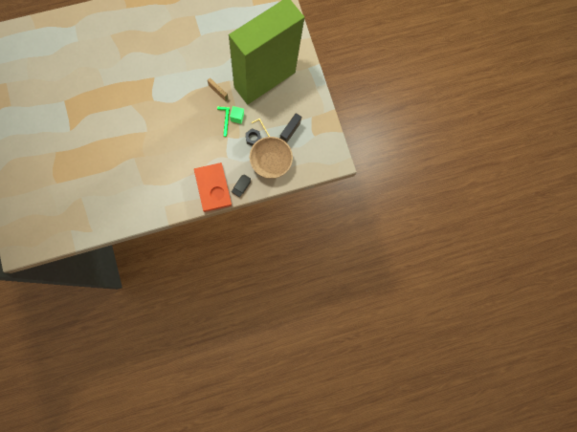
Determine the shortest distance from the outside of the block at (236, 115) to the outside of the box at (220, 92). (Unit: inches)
1.1 inches
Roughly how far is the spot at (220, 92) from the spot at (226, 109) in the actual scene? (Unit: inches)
1.5 inches
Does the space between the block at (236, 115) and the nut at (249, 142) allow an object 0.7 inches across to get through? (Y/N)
Y
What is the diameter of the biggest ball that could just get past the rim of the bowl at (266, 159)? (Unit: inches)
3.4 inches
